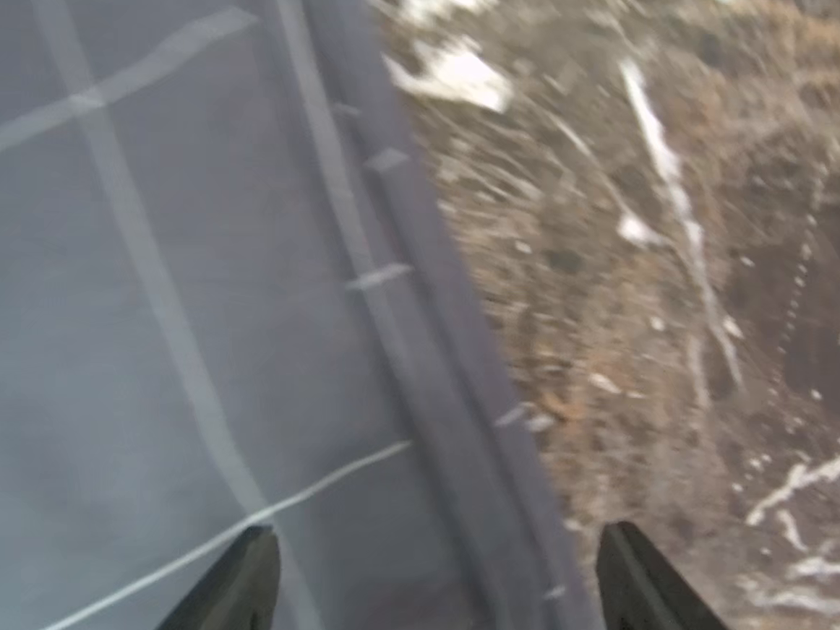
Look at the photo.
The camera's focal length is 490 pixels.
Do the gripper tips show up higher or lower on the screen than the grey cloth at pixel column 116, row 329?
lower
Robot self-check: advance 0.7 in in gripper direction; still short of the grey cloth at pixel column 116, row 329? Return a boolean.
true
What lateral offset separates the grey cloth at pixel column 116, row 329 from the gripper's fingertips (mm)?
left 80 mm
